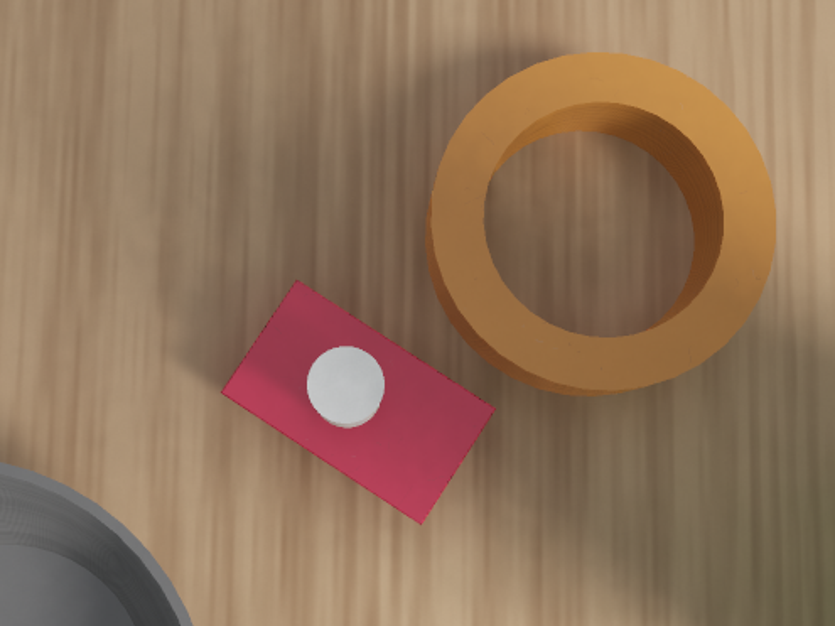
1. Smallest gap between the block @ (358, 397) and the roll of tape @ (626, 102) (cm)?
1.4
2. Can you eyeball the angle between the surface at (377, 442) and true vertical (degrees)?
90
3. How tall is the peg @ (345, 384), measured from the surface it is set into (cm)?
2.9
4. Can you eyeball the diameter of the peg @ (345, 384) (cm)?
2.2
